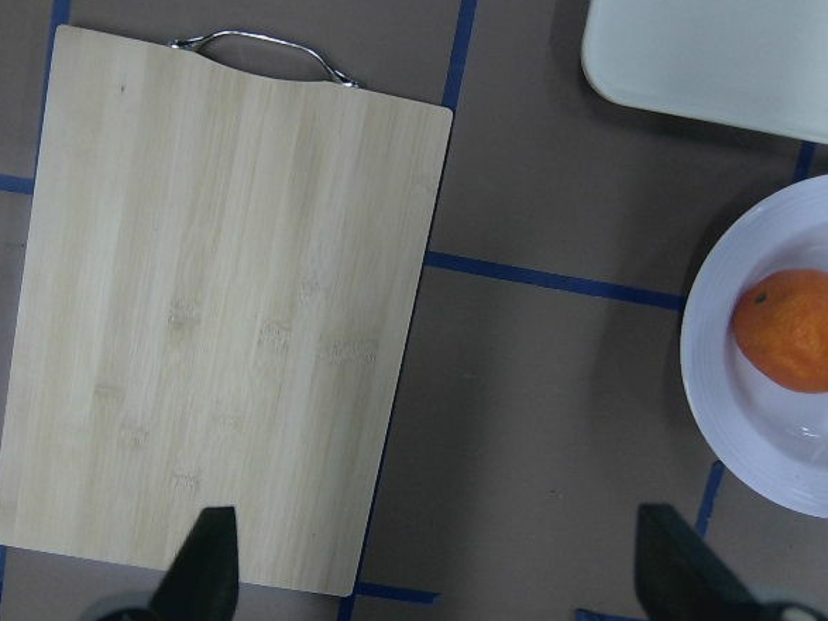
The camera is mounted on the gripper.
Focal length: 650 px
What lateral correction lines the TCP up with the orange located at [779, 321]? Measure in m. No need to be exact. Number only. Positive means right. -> 0.23
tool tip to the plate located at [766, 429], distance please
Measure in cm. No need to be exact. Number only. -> 37
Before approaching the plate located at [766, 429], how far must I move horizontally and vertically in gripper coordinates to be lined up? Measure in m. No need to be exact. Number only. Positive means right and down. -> [0.25, 0.07]
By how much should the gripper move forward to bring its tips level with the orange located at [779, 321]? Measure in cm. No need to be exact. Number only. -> 23
